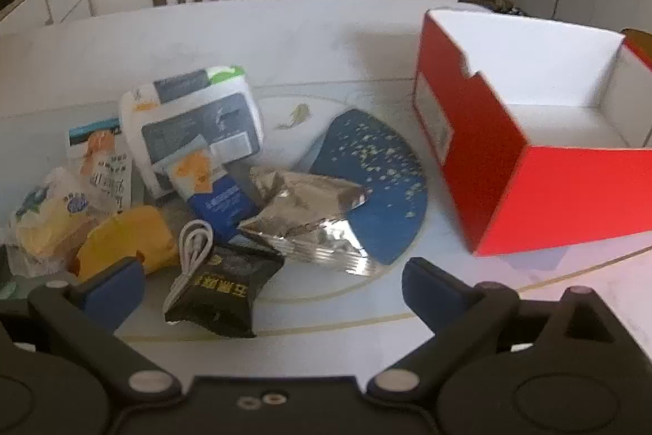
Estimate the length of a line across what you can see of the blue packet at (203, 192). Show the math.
Physical size ≈ 3.9 cm
Edge pixels: (188, 205), (228, 174)
Apparent size = √((228 − 188)² + (205 − 174)²) = 51 px
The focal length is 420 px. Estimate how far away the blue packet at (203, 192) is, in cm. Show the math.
Depth = focal length × physical size / apparent size = 420 × 3.9 / 51 = 32.1 cm
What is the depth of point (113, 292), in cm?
10.3
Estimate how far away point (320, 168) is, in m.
0.36
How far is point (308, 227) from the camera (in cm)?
26.6
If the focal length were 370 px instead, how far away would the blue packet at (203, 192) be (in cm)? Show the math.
Depth = focal length × physical size / apparent size = 370 × 3.9 / 51 = 28.3 cm
